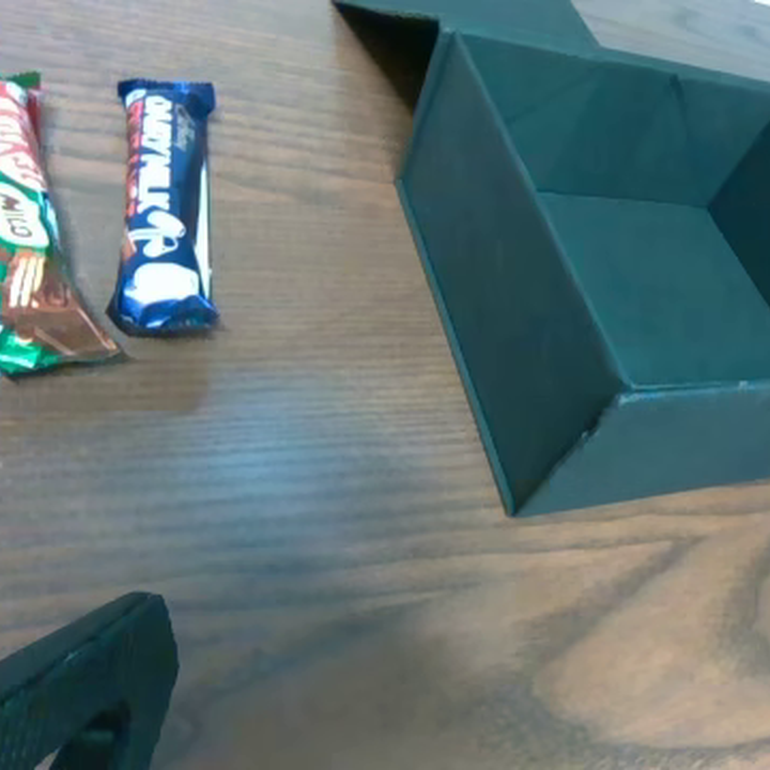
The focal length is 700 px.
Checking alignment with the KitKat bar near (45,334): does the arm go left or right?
It's left for the KitKat bar near (45,334).

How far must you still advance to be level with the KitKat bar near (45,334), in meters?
It's 0.121 meters.

